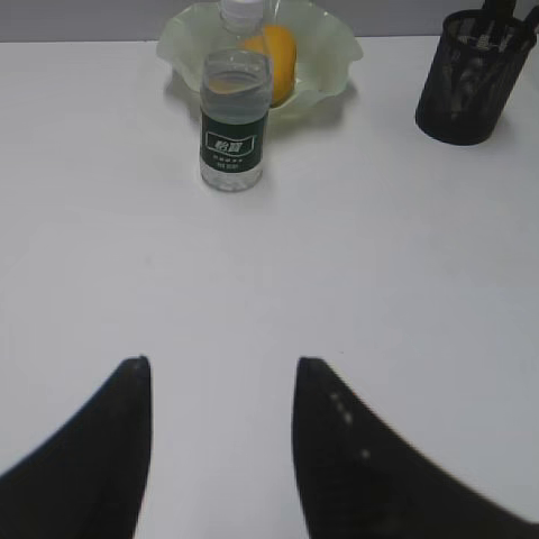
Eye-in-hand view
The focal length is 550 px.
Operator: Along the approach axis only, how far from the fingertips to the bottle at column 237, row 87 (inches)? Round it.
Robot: 14 inches.
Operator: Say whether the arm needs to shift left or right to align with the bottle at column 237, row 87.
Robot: Right.
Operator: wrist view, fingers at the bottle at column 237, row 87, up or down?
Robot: Up.
